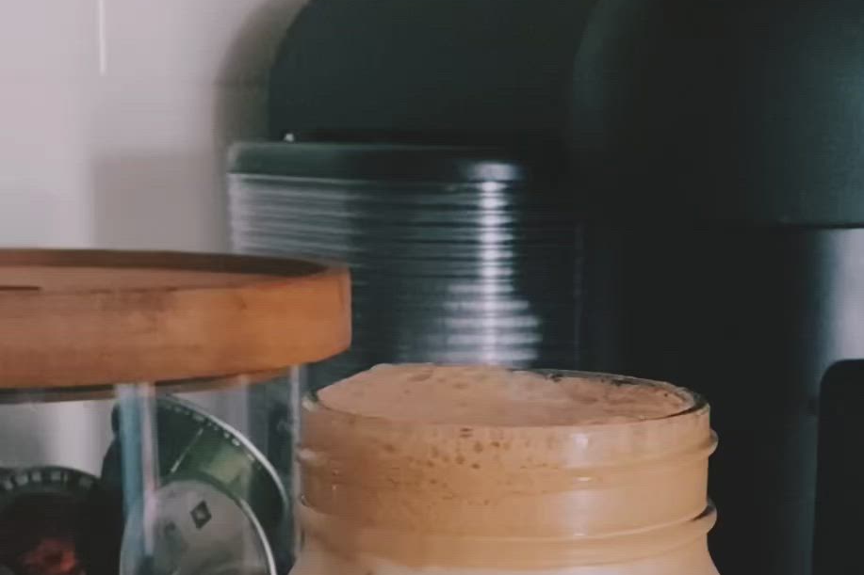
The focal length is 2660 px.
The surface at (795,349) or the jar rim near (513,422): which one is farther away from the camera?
the surface at (795,349)
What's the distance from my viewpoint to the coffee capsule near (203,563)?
61.5 cm
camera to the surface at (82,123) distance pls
81.1 cm
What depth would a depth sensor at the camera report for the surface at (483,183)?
70.4 cm
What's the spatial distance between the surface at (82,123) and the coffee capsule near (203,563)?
24.2 cm
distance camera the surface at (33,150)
80.1 cm
